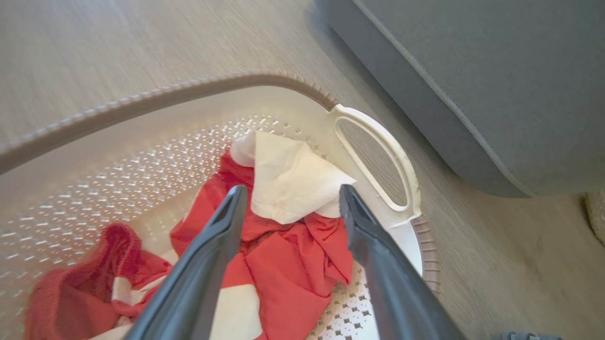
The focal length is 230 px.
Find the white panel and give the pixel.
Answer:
(288, 184)

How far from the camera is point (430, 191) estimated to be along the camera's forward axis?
0.437m

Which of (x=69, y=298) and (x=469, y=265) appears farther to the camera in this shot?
(x=469, y=265)

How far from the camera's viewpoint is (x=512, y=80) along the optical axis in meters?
0.259

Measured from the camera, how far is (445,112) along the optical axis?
32.9 centimetres

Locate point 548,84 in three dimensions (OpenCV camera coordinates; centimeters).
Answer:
(27.2, -8.6, 23.9)

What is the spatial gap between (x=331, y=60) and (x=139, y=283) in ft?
1.563

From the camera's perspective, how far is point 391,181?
1.350ft

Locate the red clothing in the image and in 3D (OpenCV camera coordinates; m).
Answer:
(293, 264), at (-0.007, 0.094, 0.214)

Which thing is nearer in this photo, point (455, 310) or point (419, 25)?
point (419, 25)

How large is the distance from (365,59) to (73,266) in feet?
1.485

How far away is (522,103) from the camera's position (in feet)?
0.861

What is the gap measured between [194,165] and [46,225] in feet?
0.382

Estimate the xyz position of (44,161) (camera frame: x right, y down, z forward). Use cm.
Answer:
(-14.8, -0.1, 12.7)

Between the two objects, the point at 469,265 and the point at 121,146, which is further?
the point at 469,265

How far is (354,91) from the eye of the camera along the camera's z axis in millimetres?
468

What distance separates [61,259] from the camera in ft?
0.611

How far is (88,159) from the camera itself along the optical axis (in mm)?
148

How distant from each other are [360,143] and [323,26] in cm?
29.4

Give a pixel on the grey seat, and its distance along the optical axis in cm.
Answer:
(472,85), 29.0 cm
